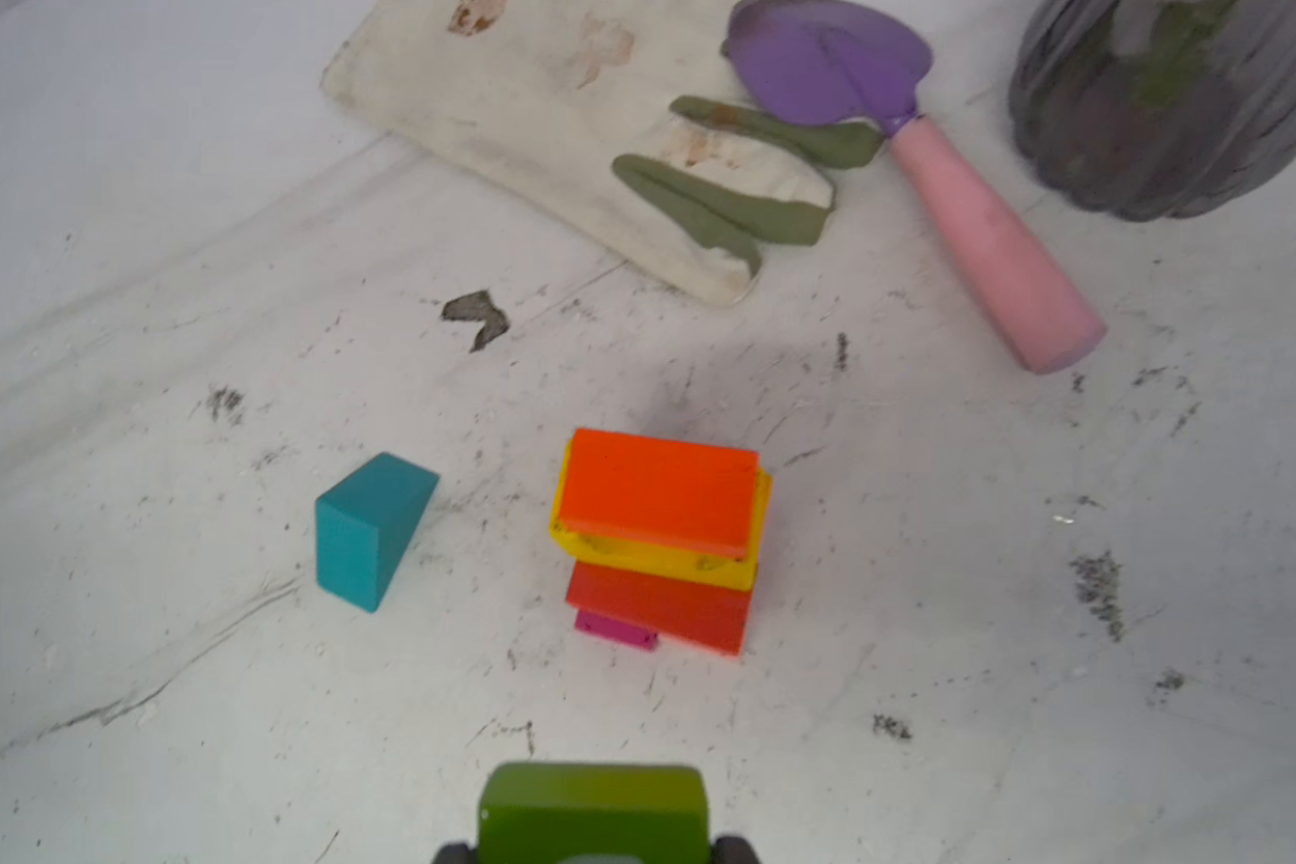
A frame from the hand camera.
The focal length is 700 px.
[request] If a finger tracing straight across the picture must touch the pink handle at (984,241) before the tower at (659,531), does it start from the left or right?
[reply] Right
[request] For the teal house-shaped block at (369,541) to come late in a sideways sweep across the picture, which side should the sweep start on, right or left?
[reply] Right
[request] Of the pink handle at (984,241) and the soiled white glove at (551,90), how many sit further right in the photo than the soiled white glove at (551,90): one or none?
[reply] One
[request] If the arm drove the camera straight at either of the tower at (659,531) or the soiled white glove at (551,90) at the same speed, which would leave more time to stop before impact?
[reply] The soiled white glove
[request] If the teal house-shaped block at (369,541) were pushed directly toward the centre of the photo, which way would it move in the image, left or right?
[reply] Right
